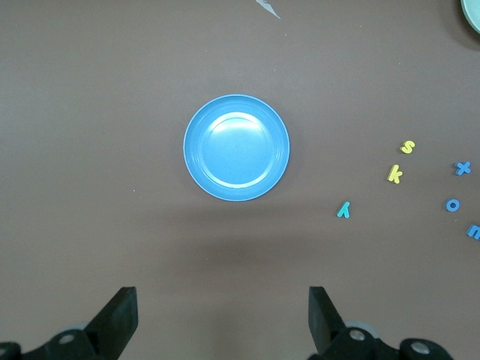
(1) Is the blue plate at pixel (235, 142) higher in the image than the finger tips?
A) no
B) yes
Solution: B)
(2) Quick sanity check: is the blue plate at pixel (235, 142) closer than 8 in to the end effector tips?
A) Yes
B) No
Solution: B)
